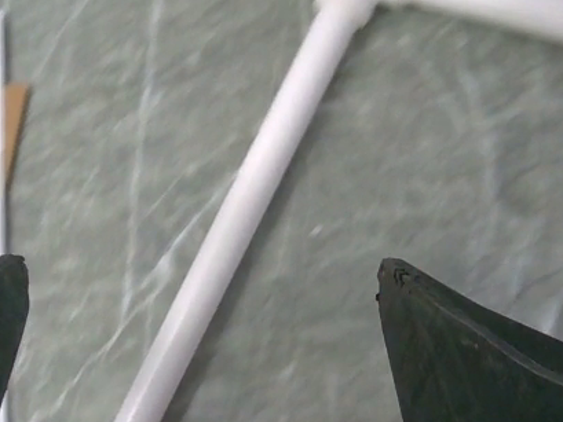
the point at (190, 180) range from camera ... 39 centimeters
depth order the point at (443, 4) vs the point at (44, 138) - farther ... The point at (44, 138)
Euclidean distance the point at (117, 293) to the point at (242, 301) ... 9 centimeters
the point at (529, 369) camera depth ... 8 centimeters
depth at the point at (401, 39) ... 37 centimeters
the point at (117, 293) camera depth ... 39 centimeters
lens-to-point at (242, 301) distance ... 37 centimeters
